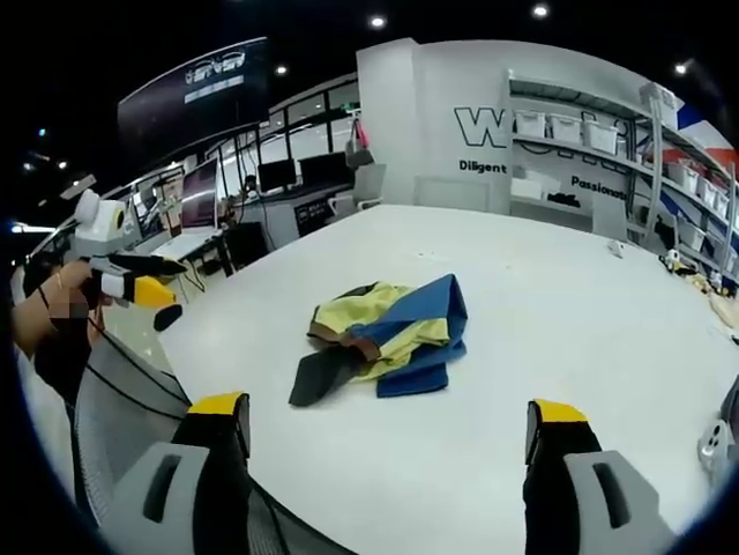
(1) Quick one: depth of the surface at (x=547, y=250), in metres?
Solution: 0.622 m
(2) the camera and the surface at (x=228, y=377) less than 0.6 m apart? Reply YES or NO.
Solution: YES
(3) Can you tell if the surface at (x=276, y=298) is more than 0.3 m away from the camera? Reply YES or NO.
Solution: YES
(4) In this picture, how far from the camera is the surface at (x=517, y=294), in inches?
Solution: 17.2 in
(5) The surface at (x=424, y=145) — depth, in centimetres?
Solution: 237.1 cm
